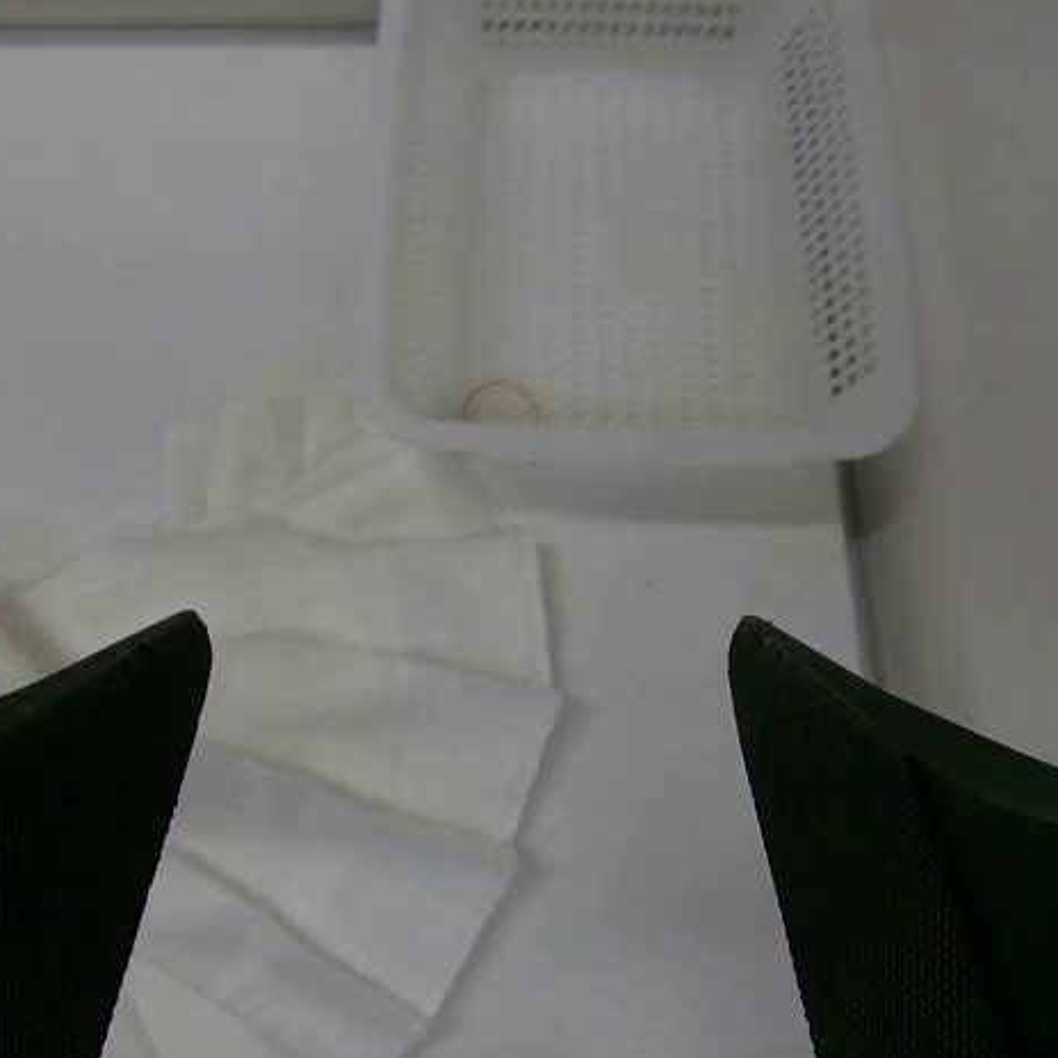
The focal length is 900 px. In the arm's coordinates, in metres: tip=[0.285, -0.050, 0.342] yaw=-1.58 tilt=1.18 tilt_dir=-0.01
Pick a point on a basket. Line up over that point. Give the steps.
Basket: at (635, 263)
Where the gripper would land: (490, 748)
Offset right in the image ≈ 0.085 m
Offset up in the image ≈ 0.290 m
Image right, in the arm's axes = (cos(yaw), sin(yaw)) = (cos(-1.58), sin(-1.58)) = (-0.009, -1.000)
Image up, in the arm's axes = (-sin(yaw), cos(yaw)) = (1.000, -0.009)
Move = offset right × image right + offset up × image up = 0.085 × (-0.009, -1.000) + 0.290 × (1.000, -0.009) = (0.289, -0.088) m
Goal = tip + move = (0.285, -0.050) + (0.289, -0.088) = (0.574, -0.138) m
Length of the move = √(0.289² + (-0.088)²) = 0.302 m
Lined up before moving (within 0.02 m)? 0.302 ≥ 0.02, so no
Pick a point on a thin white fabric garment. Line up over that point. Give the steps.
Thin white fabric garment: at (438, 742)
Where the gripper would land: (490, 748)
Offset right in the image ≈ -0.026 m
Offset up in the image ≈ 0.003 m
Image right, in the arm's axes = (cos(yaw), sin(yaw)) = (cos(-1.58), sin(-1.58)) = (-0.009, -1.000)
Image up, in the arm's axes = (-sin(yaw), cos(yaw)) = (1.000, -0.009)
Move = offset right × image right + offset up × image up = -0.026 × (-0.009, -1.000) + 0.003 × (1.000, -0.009) = (0.003, 0.026) m
Goal = tip + move = (0.285, -0.050) + (0.003, 0.026) = (0.288, -0.024) m
Length of the move = √(0.003² + 0.026²) = 0.026 m
Lined up before moving (within 0.02 m)? 0.026 ≥ 0.02, so no
